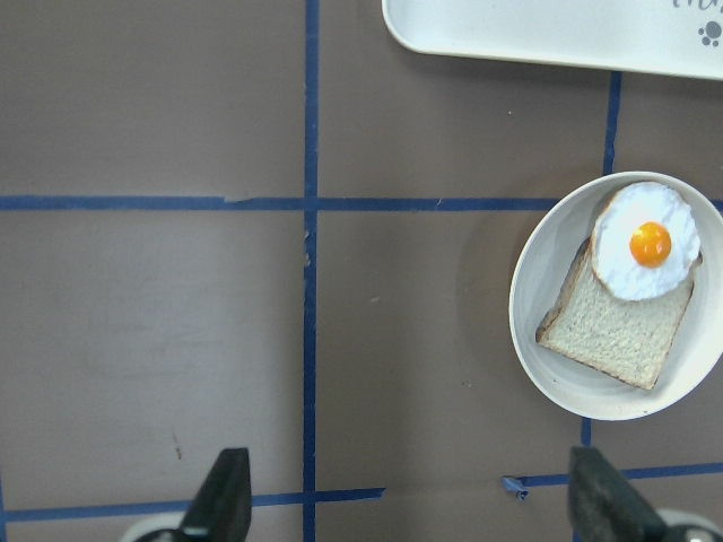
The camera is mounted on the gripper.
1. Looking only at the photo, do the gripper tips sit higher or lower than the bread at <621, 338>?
In the photo, the gripper tips appear lower than the bread at <621, 338>.
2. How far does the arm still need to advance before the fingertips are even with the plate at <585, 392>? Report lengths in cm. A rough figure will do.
26 centimeters.
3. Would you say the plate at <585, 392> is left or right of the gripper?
That's right.
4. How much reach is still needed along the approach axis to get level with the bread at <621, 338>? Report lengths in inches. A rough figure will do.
Around 10 inches forward.
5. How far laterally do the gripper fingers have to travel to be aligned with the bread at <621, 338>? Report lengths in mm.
My estimate is 186 millimeters right.
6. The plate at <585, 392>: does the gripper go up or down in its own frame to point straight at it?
The gripper should go down.
